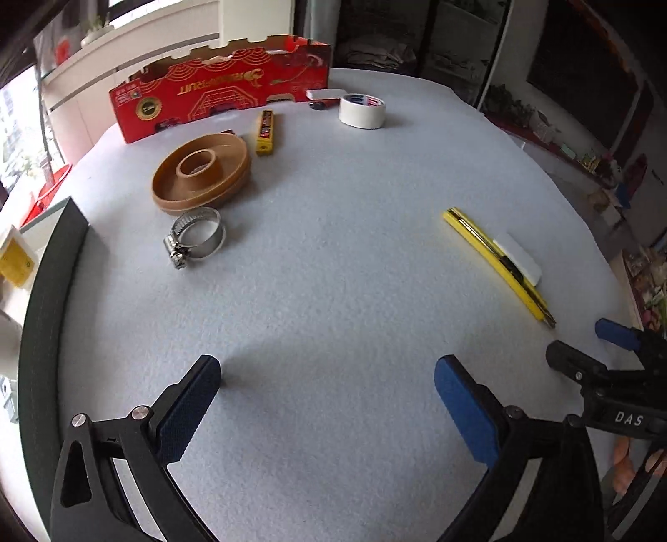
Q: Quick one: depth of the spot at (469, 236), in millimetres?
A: 165 mm.
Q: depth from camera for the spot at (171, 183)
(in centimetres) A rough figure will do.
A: 16 cm.
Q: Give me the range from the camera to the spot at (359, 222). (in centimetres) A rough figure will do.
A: 17 cm.
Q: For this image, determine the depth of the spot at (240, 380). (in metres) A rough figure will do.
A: 0.11 m.
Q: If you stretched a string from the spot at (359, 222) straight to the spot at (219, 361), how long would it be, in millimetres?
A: 121 mm.
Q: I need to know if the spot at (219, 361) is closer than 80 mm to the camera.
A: Nope.
